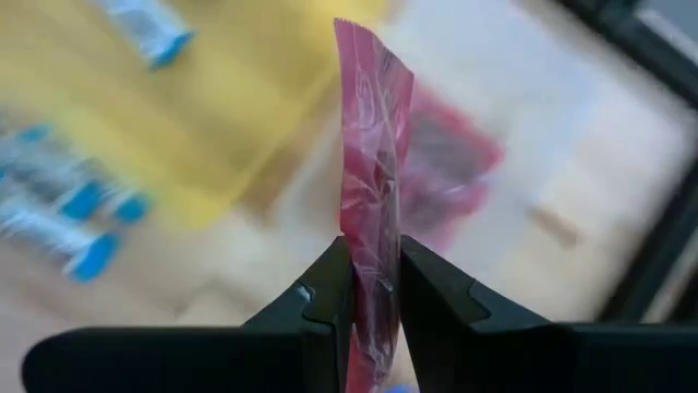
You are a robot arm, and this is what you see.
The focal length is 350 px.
the surface at 49,202 z distance from camera: 23.6 cm.
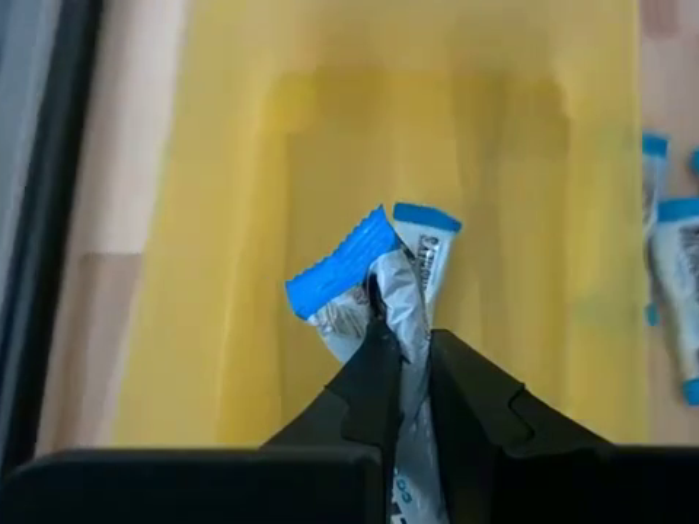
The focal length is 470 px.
the surface at 184,402 z distance from camera: 23.6 cm.
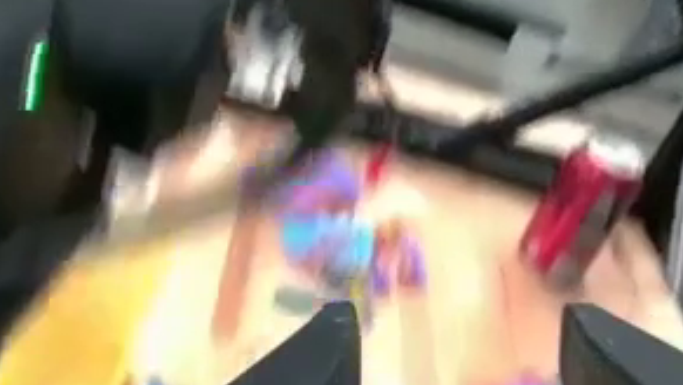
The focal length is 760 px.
the surface at 31,231 z distance from camera: 22.0 cm.
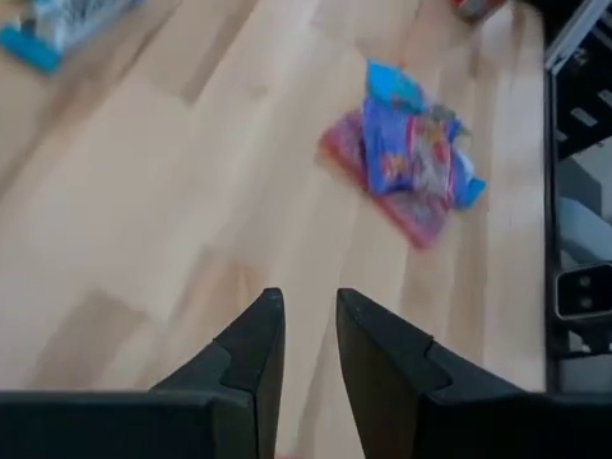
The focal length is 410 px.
the surface at 472,338 z distance from camera: 30.1 cm.
